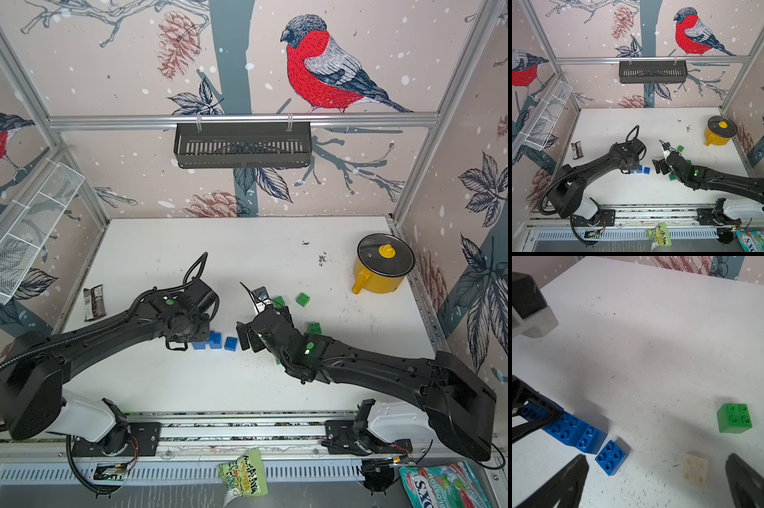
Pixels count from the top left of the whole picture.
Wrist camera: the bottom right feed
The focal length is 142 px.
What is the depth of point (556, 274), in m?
0.570
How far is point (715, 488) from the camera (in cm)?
19.2
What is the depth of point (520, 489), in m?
0.207
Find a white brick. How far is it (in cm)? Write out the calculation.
Location: (695, 471)
Edge pixels: (682, 467), (706, 471)
Size in pixels = sqrt((706 - 682)^2 + (471 - 467)^2) = 24 px
True size ≈ 3.2 cm
Distance = focal length * true size / size in pixels = 142 * 3.2 / 24 = 18.9 cm
